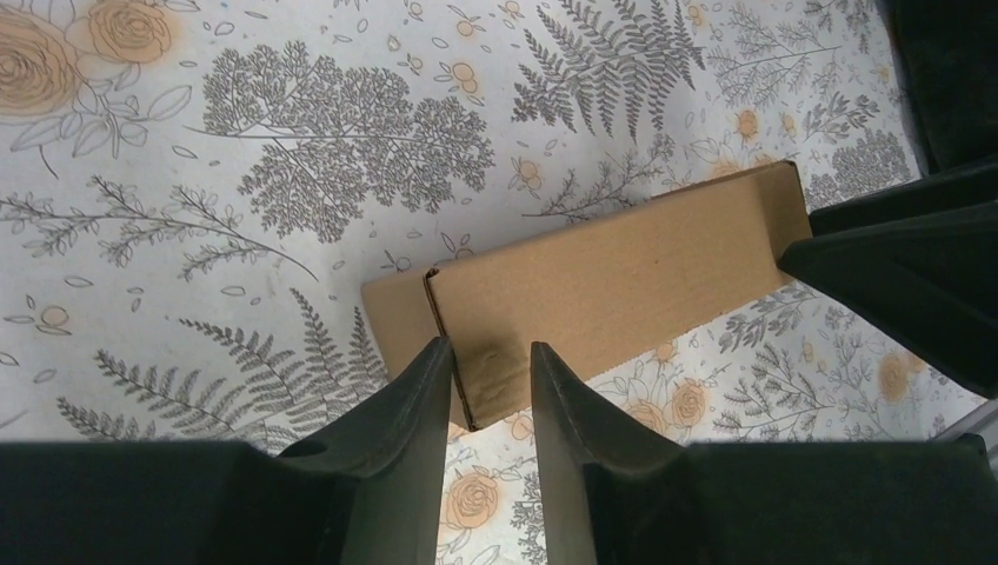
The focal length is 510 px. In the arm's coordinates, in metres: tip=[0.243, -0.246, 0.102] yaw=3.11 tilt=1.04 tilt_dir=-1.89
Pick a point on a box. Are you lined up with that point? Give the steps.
Box: pixel (604, 287)
Going straight down, the gripper lands at: (485, 351)
Offset right in the picture ~ 0.043 m
Offset up in the picture ~ 0.021 m
Picture right, in the arm's axes = (cos(yaw), sin(yaw)) = (cos(3.11), sin(3.11)) = (-1.000, 0.032)
Picture up, in the arm's axes = (-sin(yaw), cos(yaw)) = (-0.032, -1.000)
Move = offset right * picture right + offset up * picture up = 0.043 * (-1.000, 0.032) + 0.021 * (-0.032, -1.000) = (-0.044, -0.020) m
Target = tip + move = (0.243, -0.246) + (-0.044, -0.020) = (0.199, -0.266) m
Distance to move = sqrt((-0.044)**2 + (-0.020)**2) = 0.048 m
Lined up (within 0.02 m)? 0.048 >= 0.02, so no
